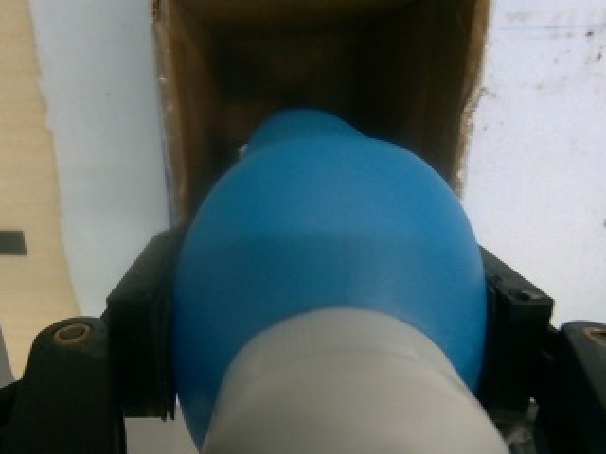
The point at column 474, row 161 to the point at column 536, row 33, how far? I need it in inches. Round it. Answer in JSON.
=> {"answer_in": 4}
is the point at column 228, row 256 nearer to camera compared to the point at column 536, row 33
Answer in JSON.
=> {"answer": true}
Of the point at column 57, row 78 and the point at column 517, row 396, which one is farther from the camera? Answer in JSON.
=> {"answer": "point at column 57, row 78"}
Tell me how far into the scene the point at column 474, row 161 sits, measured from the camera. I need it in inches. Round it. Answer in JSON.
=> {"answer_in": 12}
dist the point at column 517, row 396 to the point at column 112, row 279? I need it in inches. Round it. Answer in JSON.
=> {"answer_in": 12}
